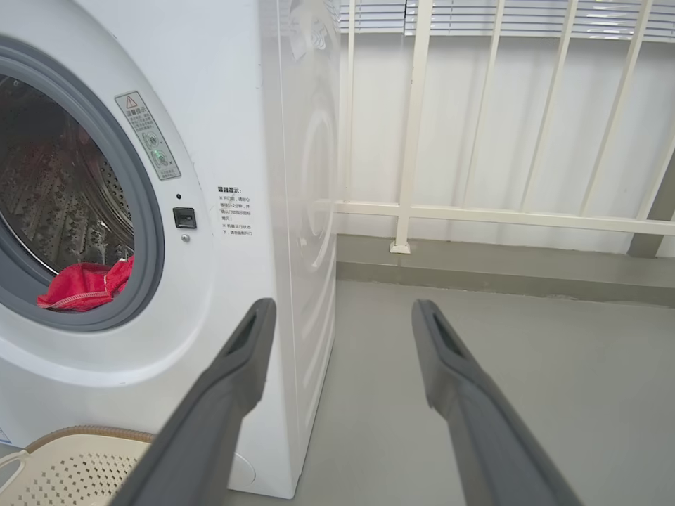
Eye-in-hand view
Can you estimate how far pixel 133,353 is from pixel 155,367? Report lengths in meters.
Approximately 0.039 meters.
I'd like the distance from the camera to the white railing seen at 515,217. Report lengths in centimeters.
Approximately 122.3 centimeters.
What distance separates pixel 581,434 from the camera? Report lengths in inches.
Approximately 25.6 inches.
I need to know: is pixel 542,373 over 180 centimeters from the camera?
Nope.
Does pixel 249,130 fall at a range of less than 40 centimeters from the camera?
Yep.
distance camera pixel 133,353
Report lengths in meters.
Approximately 0.440 meters.
